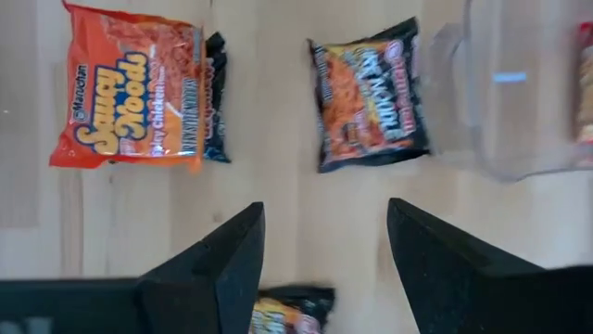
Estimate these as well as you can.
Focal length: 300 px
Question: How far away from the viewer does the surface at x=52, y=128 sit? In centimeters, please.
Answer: Measured from the camera, the surface at x=52, y=128 is 31.9 cm away.

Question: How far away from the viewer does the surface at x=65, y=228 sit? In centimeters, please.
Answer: Measured from the camera, the surface at x=65, y=228 is 32.2 cm away.

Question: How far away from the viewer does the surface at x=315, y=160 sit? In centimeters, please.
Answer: Measured from the camera, the surface at x=315, y=160 is 33.9 cm away.

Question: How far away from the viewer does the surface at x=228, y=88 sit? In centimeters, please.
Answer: Measured from the camera, the surface at x=228, y=88 is 33.1 cm away.

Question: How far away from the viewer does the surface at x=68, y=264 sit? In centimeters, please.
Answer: Measured from the camera, the surface at x=68, y=264 is 32.2 cm away.

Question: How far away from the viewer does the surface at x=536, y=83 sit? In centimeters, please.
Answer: Measured from the camera, the surface at x=536, y=83 is 35.2 cm away.

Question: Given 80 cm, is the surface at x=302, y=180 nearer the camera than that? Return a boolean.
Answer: True

